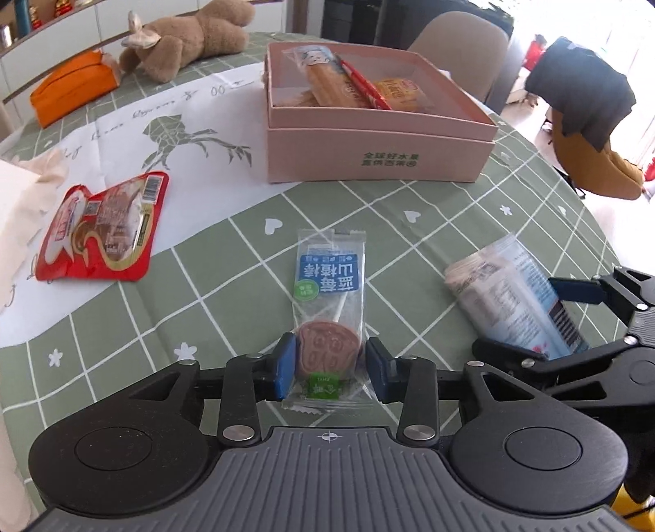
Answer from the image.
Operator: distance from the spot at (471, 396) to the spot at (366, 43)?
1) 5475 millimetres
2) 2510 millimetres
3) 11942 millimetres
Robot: 2
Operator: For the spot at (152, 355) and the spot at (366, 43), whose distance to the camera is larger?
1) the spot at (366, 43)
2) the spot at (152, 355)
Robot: 1
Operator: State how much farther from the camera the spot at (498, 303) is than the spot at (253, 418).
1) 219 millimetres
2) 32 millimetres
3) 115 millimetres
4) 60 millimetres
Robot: 3
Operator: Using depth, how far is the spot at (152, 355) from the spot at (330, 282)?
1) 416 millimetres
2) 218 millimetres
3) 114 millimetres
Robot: 3
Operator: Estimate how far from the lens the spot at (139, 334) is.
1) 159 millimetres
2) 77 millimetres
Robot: 1
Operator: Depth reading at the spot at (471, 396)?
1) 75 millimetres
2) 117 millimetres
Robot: 1
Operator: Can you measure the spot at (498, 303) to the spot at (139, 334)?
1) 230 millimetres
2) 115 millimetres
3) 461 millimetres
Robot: 1
